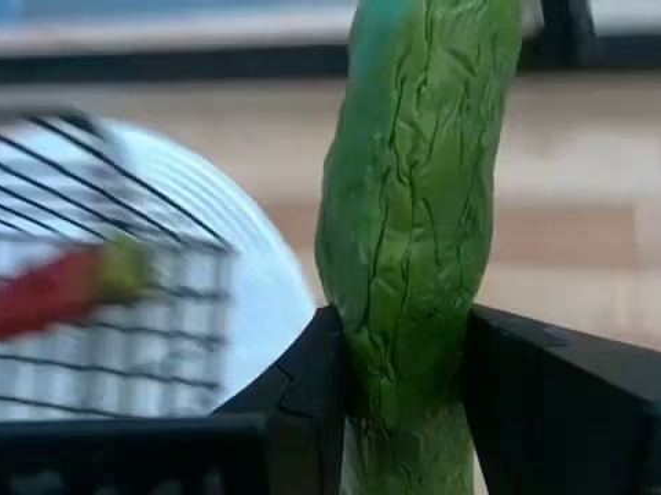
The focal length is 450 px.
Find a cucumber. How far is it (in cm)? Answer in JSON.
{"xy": [405, 217], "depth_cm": 7.8}
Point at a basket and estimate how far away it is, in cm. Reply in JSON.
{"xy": [4, 204], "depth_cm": 30.4}
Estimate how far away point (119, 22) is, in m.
0.306
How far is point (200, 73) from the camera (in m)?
0.286
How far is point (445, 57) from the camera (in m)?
0.075
